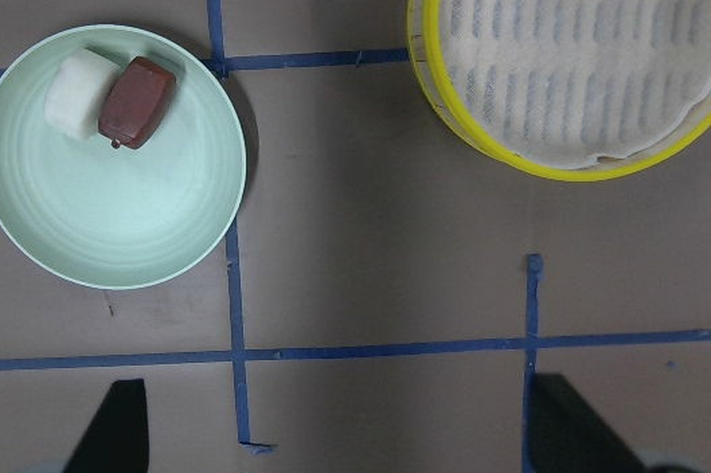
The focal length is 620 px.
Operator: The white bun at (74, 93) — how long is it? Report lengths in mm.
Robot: about 62 mm
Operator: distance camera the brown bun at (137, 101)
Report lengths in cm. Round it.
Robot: about 44 cm
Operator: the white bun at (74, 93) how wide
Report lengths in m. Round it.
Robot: about 0.04 m
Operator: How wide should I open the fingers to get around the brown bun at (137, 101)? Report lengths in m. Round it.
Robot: about 0.04 m
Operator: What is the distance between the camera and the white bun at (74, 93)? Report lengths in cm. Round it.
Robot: about 45 cm
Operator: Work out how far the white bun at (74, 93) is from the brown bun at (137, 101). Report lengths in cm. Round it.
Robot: about 5 cm
